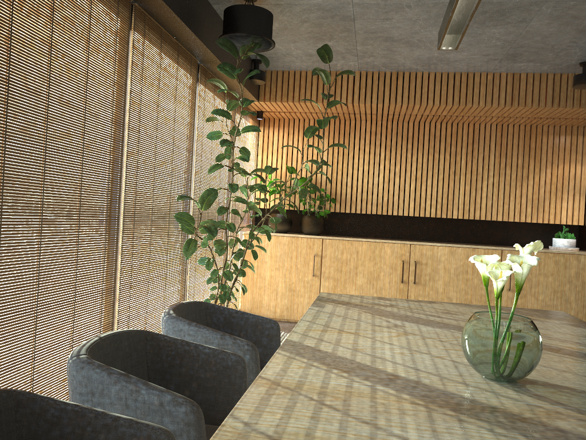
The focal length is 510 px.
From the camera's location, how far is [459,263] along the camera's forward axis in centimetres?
700

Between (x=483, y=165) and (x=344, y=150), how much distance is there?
2.08 metres

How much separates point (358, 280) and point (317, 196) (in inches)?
53.4

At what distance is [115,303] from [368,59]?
416 centimetres

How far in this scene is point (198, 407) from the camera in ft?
6.00

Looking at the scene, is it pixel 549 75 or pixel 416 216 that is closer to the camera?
pixel 549 75

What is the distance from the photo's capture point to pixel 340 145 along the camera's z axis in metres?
5.30

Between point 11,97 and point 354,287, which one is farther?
point 354,287

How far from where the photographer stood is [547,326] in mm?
3120

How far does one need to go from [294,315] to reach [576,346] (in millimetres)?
5006

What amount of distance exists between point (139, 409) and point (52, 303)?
1.50 meters

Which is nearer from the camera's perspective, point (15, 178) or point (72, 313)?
point (15, 178)

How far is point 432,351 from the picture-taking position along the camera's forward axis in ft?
7.69

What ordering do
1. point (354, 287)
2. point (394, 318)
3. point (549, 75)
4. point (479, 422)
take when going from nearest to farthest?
point (479, 422) < point (394, 318) < point (549, 75) < point (354, 287)

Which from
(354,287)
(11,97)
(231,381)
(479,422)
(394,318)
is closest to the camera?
(479,422)

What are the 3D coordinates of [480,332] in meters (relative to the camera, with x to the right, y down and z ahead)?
(0.71, 0.42, 1.91)

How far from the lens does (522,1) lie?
440 cm

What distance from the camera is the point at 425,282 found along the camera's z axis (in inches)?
278

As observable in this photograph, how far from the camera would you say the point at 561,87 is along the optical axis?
20.8ft

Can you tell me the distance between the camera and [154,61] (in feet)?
13.9

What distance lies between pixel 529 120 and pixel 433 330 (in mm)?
5401

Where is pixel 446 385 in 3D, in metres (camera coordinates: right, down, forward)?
(0.56, 0.60, 1.86)

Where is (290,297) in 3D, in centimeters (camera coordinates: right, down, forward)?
(-4, 112, 737)
